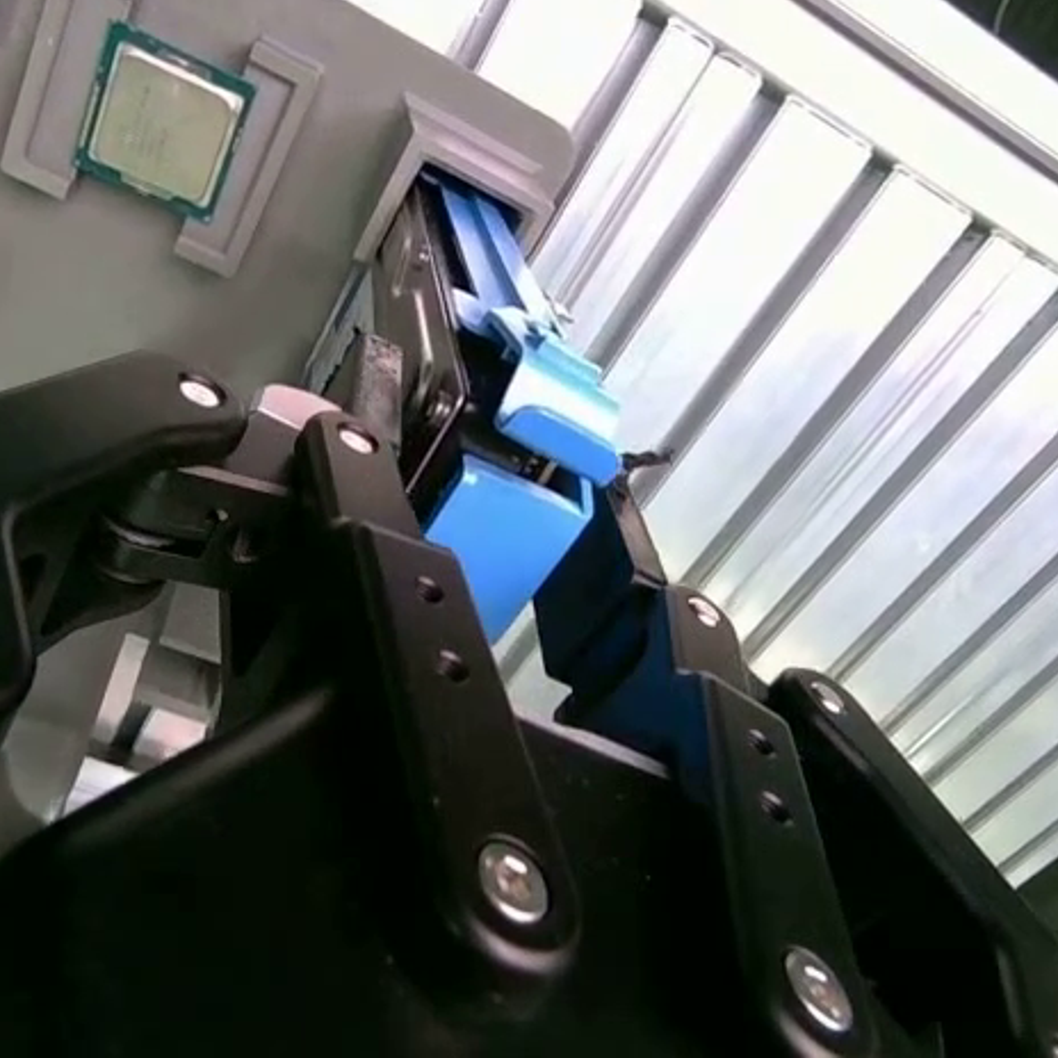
**From this photo, how wide is the small square chip at (165, 121)?**
36 mm

